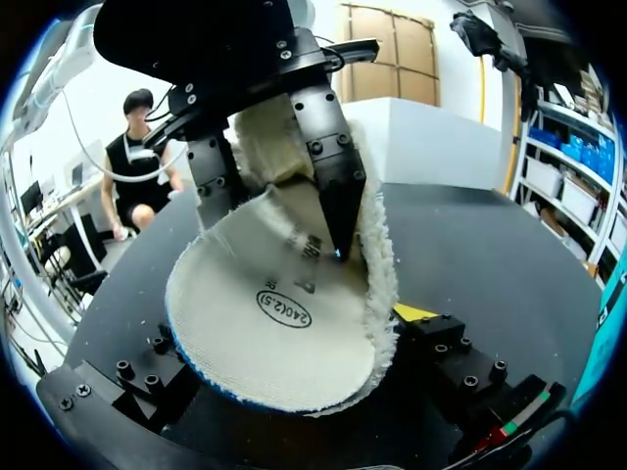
Query: what depth is point [469, 149] at
Result: 0.290 metres
Query: Estimate how far from the lens point [343, 130] is.
Result: 0.085 metres
Query: Can you tell how far point [175, 118] is from the camera?
Result: 0.080 metres
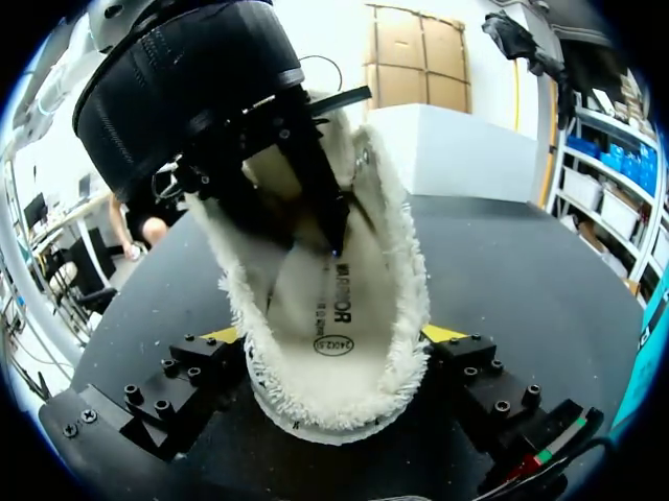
Query: what depth is point [450, 166] at
Result: 0.301 metres
Query: Estimate how far from the lens point [445, 272] is.
Result: 0.164 metres
Query: Can you tell how far point [143, 233] is from the camera?
Result: 0.774 metres
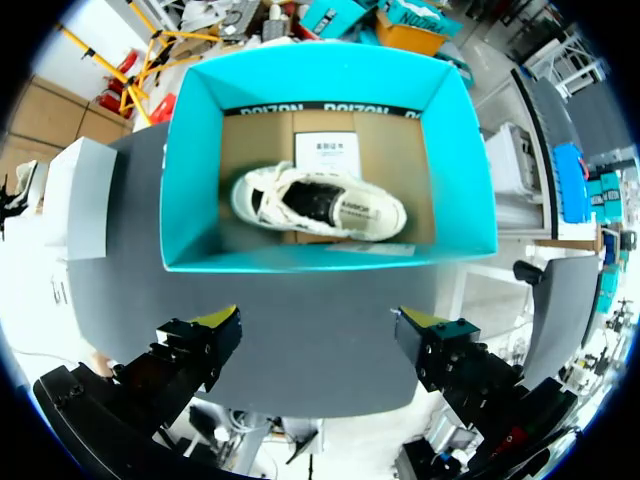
Query: what depth is point [254, 73] at
Result: 0.233 metres
Query: Estimate how far from the lens point [338, 361] is.
Result: 0.351 metres
Query: Can you tell how far point [460, 135] is from the camera?
Result: 0.230 metres
